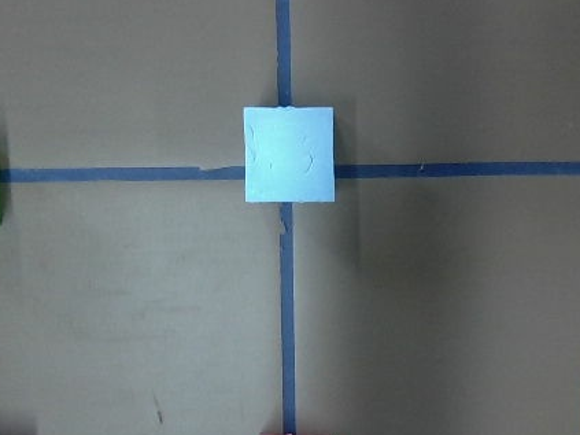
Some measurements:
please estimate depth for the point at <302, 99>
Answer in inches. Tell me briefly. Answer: Looking through the camera, the point at <302, 99> is about 18.3 in away.
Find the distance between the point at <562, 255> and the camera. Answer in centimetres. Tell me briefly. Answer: Measured from the camera, the point at <562, 255> is 47.1 cm away.
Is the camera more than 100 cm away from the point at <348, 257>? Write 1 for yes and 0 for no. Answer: 0
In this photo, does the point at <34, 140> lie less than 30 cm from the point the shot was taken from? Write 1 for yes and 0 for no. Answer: 0
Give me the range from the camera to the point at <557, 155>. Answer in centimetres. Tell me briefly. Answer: The range from the camera to the point at <557, 155> is 46.1 cm.
